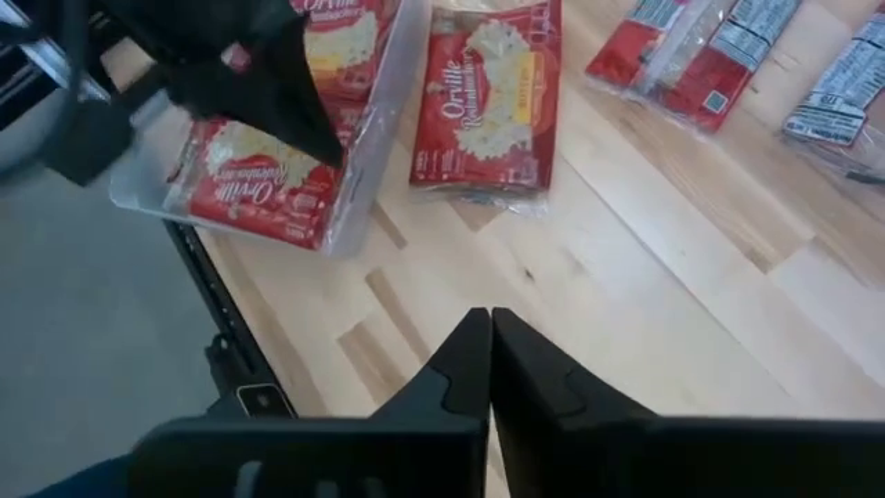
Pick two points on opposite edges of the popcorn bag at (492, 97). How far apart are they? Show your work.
Real span ≈ 10.5 cm
Opposite edges: (424, 92), (556, 103)
Span in the image = √((556 − 424)² + (103 − 92)²) = 132 px
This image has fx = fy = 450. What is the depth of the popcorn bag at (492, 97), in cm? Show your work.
Depth = focal length × real span / span in the image = 450 × 10.5 / 132 = 35.8 cm
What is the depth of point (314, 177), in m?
0.331
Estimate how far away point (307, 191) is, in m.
0.330
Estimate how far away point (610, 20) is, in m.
0.380
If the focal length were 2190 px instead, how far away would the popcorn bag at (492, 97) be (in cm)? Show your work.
Depth = focal length × real span / span in the image = 2190 × 10.5 / 132 = 174.2 cm
